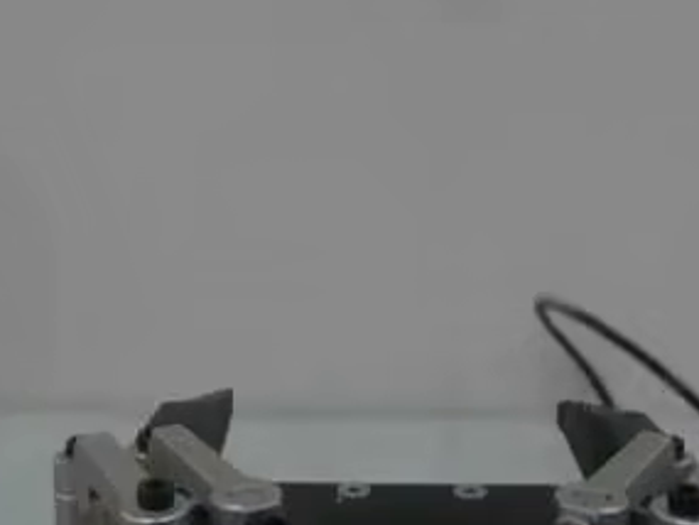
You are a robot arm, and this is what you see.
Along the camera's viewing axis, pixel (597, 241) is five hundred seventy-four millimetres out.
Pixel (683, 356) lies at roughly six hundred six millimetres from the camera.
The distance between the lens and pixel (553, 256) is five hundred seventy-five millimetres.
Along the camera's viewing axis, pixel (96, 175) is five hundred forty-four millimetres out.
